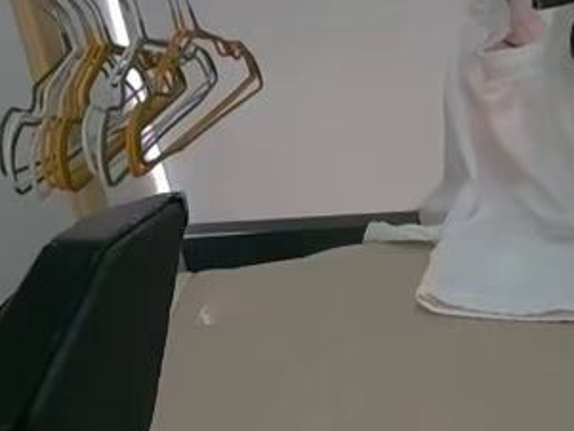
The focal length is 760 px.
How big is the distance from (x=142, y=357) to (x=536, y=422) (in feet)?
1.306

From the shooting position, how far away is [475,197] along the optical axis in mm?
706

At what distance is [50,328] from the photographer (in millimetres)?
70

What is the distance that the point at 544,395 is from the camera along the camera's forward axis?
18.09 inches

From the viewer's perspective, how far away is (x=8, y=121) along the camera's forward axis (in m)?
0.679

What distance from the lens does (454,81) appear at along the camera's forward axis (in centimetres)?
71.8

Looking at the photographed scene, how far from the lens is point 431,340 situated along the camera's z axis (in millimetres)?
551

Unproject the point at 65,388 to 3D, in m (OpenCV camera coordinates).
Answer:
(-0.019, 0.015, 0.068)

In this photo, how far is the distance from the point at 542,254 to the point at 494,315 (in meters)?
0.103

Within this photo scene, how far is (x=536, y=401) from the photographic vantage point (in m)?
0.455

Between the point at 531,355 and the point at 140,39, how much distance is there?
1.554ft

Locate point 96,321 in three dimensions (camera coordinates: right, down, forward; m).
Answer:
(-0.018, 0.010, 0.073)

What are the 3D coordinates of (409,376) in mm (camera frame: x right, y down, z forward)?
(84, 110, 516)

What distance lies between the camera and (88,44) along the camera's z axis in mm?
725

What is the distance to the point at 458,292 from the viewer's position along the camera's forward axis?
23.63 inches
